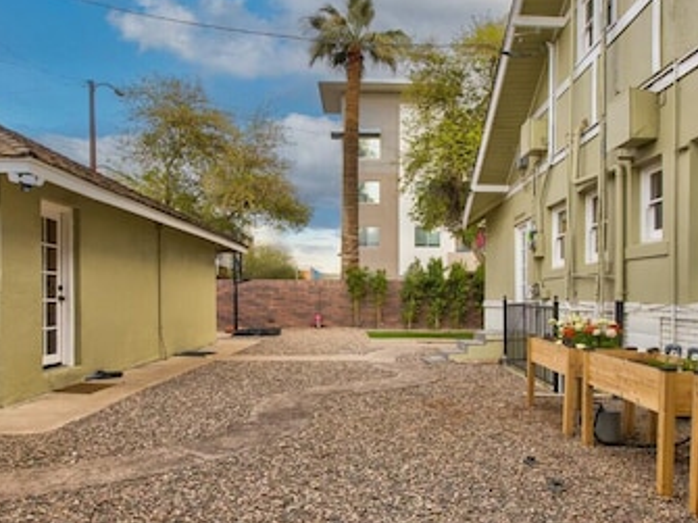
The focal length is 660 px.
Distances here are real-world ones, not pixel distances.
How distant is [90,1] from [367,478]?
1516 centimetres

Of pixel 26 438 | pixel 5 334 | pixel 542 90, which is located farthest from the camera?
pixel 542 90

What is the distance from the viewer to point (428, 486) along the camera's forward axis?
13.1ft

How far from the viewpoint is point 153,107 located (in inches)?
954

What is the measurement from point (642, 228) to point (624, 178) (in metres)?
0.60

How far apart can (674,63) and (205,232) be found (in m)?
9.19

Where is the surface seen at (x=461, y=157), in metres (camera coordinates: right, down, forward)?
(3.77, -3.43, 21.92)

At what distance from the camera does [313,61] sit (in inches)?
912

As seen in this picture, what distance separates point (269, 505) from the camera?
3.66 meters

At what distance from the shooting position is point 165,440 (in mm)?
5346

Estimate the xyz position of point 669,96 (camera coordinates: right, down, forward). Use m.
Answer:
(3.03, -1.54, 6.15)

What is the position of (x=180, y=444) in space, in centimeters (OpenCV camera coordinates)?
(-133, 146, 520)

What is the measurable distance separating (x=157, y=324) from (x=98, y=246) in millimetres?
2583

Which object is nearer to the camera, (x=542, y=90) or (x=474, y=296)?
(x=542, y=90)

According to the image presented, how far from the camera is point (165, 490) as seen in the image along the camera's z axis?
3969mm

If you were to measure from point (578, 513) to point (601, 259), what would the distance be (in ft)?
15.1

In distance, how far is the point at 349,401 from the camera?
724 centimetres

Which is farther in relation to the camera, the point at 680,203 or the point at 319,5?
the point at 319,5

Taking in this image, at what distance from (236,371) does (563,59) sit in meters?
6.72

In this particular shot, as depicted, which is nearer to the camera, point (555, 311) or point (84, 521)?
point (84, 521)

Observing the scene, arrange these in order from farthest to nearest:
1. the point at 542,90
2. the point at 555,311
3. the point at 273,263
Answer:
the point at 273,263, the point at 542,90, the point at 555,311

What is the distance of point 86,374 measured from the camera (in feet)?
28.6

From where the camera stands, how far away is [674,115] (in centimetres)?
601
